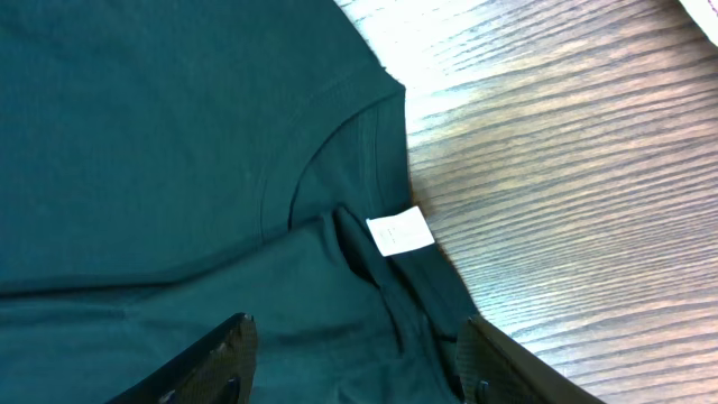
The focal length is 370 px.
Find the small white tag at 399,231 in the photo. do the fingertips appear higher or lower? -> lower
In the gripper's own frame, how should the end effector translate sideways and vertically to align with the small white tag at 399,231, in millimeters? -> right: 27 mm, then down: 42 mm
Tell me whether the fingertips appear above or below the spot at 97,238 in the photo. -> below
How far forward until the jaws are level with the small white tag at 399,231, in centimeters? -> about 12.9 cm
